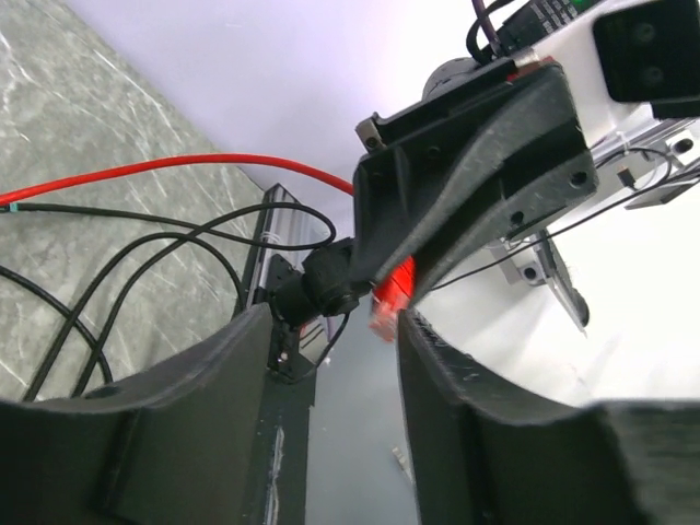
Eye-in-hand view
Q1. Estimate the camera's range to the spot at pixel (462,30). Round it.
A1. Around 64 centimetres.

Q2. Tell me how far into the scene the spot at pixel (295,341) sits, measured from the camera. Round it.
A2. 59 centimetres.

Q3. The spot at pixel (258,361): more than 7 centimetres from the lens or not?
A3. yes

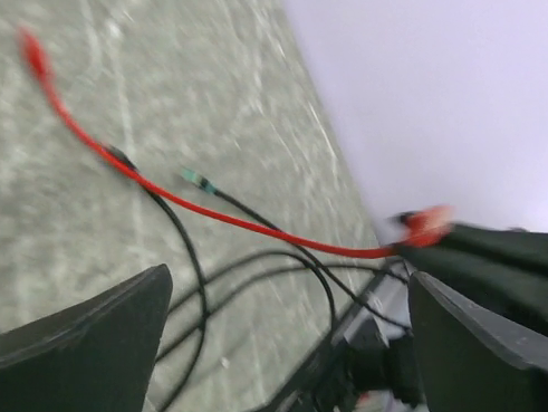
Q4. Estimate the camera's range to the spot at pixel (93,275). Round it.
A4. Around 38 centimetres.

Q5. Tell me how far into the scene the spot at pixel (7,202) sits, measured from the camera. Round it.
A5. 34 centimetres.

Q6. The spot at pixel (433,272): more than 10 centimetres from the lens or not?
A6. yes

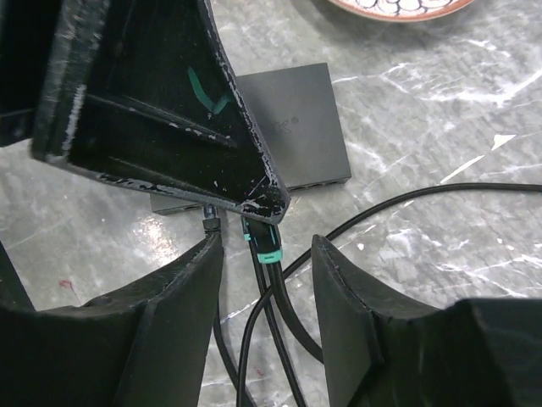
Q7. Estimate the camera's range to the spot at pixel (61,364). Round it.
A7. Around 5 centimetres.

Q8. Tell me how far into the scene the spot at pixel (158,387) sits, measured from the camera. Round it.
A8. 8 centimetres.

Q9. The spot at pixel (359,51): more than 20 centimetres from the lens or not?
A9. yes

